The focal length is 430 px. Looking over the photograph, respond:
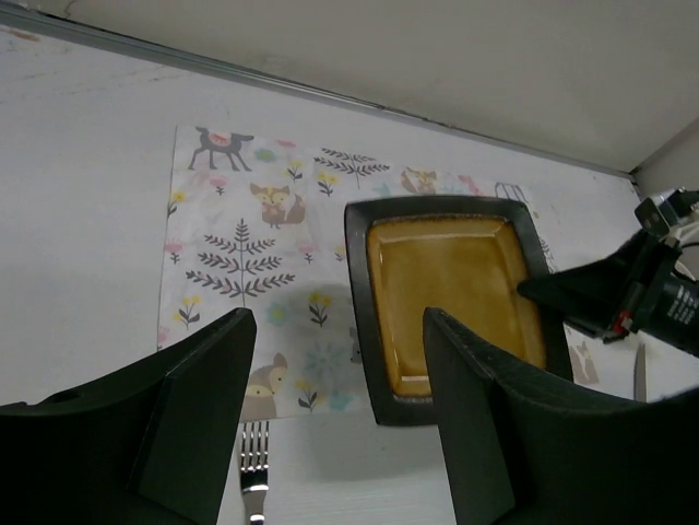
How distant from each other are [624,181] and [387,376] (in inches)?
30.98

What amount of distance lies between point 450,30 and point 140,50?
42.1 centimetres

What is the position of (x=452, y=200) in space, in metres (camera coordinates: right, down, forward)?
(0.095, -0.065, 0.405)

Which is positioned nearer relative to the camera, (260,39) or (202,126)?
(202,126)

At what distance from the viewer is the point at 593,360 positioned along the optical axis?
22.93 inches

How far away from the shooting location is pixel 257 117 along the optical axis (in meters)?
0.570

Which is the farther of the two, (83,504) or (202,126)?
(202,126)

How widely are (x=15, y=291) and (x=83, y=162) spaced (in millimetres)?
155

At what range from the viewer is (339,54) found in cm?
61.4

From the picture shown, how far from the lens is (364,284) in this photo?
0.359m

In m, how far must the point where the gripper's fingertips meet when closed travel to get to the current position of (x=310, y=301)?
0.318

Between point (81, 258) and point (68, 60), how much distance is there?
272mm

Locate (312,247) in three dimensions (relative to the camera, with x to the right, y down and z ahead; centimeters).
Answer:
(-4.6, -2.5, 49.8)

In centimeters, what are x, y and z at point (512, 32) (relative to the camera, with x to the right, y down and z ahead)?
(23.1, -34.1, 61.1)

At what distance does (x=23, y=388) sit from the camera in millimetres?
335

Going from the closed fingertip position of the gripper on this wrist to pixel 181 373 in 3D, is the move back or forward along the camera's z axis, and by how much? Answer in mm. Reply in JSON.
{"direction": "back", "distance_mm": 60}

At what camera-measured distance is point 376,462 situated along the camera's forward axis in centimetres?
41.0

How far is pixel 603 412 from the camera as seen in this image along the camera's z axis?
4.4cm

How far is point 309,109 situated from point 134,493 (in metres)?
0.609

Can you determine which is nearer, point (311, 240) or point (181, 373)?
point (181, 373)

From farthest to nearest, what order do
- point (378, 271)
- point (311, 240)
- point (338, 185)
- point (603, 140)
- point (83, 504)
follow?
point (603, 140), point (338, 185), point (311, 240), point (378, 271), point (83, 504)

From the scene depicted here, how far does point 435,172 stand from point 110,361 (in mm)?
492

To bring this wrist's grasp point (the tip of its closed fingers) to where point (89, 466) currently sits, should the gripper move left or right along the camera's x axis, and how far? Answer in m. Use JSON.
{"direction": "left", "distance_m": 0.031}

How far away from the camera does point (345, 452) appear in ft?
1.326

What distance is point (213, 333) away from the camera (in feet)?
0.377

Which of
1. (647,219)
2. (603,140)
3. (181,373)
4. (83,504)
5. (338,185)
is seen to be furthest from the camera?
(603,140)

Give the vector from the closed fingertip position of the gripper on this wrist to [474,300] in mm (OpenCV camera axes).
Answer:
(119, 13, 246)
